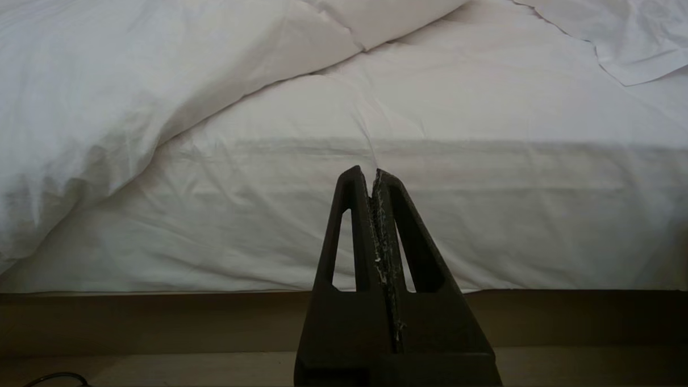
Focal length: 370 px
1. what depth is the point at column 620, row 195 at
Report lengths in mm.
418 millimetres
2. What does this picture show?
A black two-fingered gripper points toward the side of a bed with white sheets and a rumpled white cover.
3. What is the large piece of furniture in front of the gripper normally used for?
sleeping
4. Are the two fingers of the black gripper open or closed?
closed
